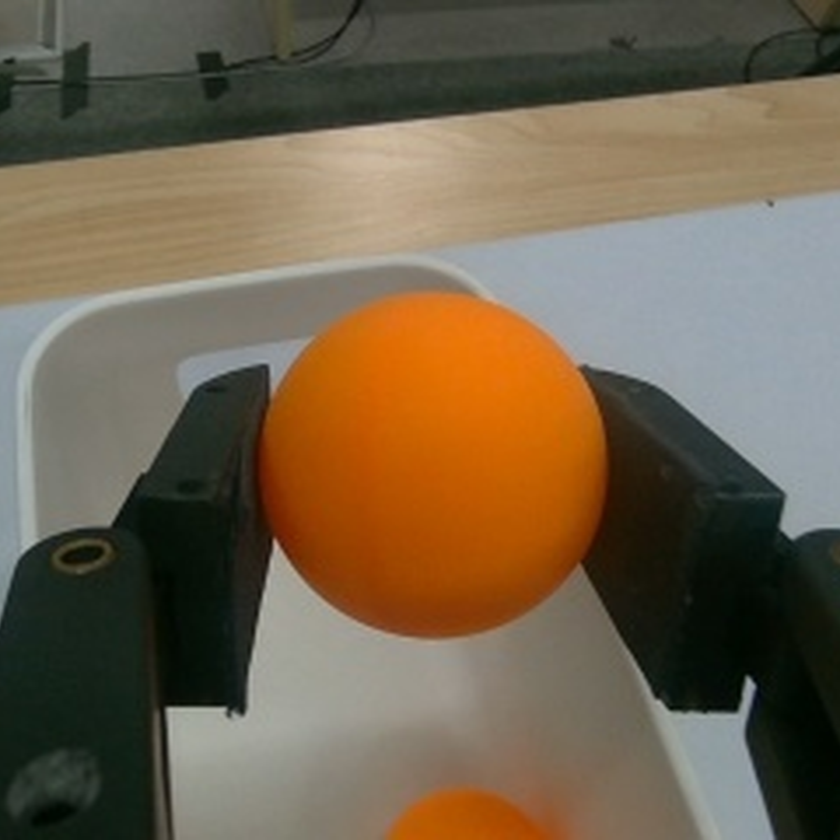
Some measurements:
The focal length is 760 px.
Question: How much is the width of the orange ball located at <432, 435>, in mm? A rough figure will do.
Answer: 40 millimetres

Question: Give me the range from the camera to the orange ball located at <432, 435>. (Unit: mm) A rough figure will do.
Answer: 82 millimetres

